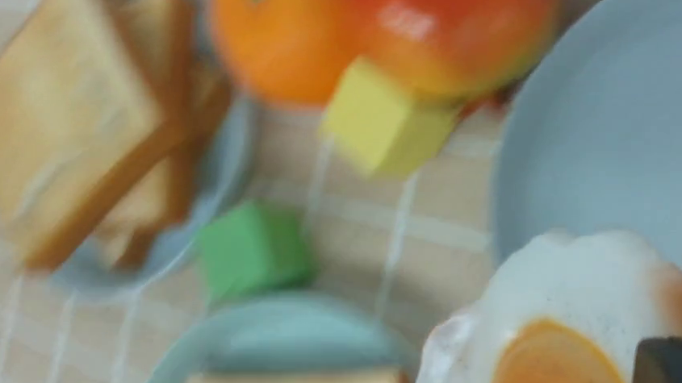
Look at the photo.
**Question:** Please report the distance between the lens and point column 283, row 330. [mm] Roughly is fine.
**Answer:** 330

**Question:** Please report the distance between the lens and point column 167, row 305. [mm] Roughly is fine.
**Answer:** 391

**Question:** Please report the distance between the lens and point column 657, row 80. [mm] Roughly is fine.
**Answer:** 250

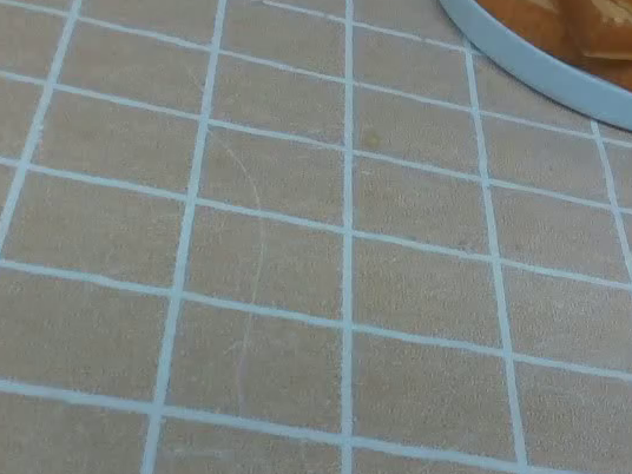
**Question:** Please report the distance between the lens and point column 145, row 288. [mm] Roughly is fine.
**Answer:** 273

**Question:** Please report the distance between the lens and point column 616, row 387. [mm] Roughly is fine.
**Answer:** 289

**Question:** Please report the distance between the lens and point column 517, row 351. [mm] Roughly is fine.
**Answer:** 289

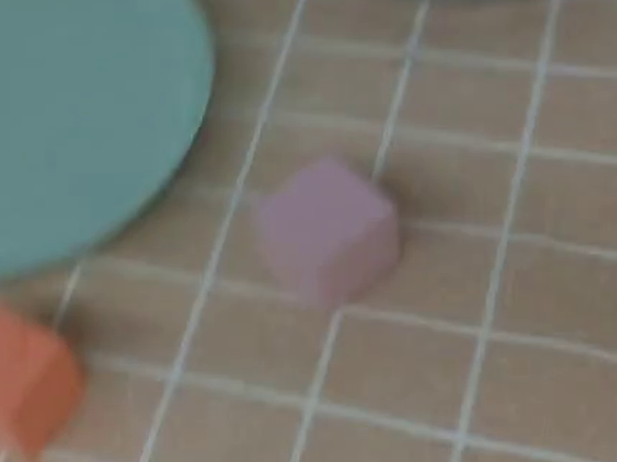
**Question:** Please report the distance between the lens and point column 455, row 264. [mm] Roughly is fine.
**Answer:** 471

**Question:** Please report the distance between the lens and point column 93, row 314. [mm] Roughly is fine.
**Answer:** 471

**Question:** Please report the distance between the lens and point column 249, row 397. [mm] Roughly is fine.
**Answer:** 447

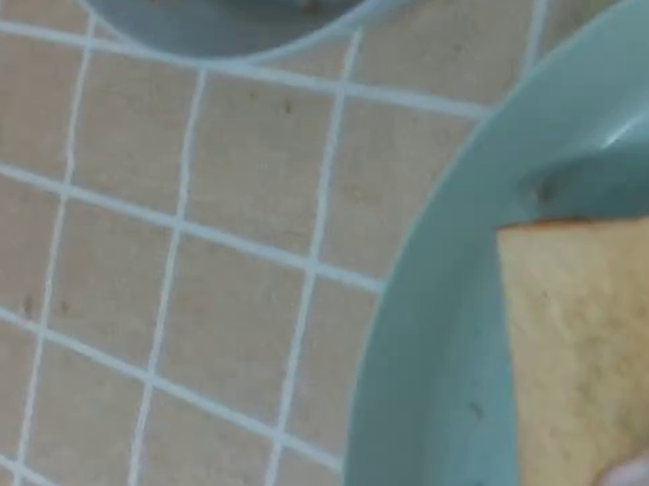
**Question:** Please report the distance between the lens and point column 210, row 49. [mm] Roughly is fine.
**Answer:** 286

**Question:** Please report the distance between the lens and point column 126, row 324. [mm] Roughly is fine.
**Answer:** 332

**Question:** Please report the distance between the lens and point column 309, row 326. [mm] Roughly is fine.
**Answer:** 281

